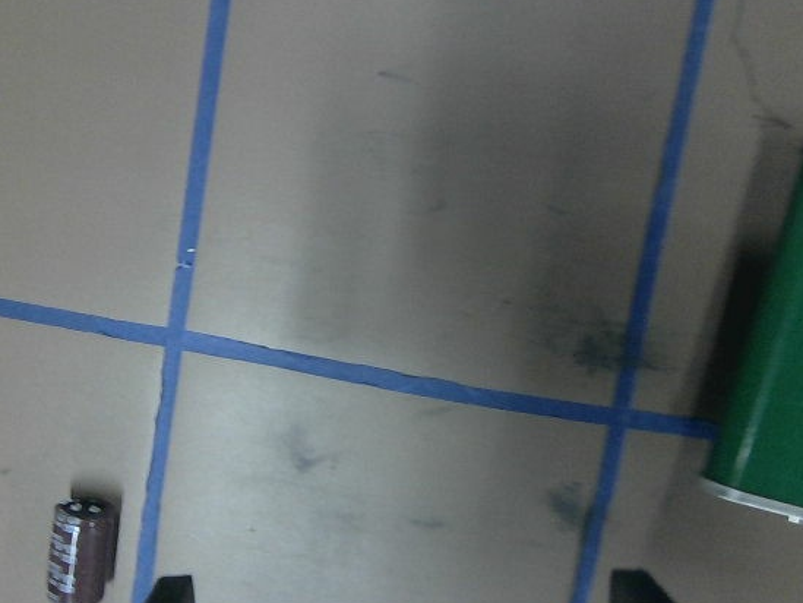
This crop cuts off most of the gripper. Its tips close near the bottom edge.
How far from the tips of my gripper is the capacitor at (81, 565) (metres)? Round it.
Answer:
I'd put it at 0.25m.
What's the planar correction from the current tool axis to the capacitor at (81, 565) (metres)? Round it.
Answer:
It's 0.15m to the left and 0.08m down.
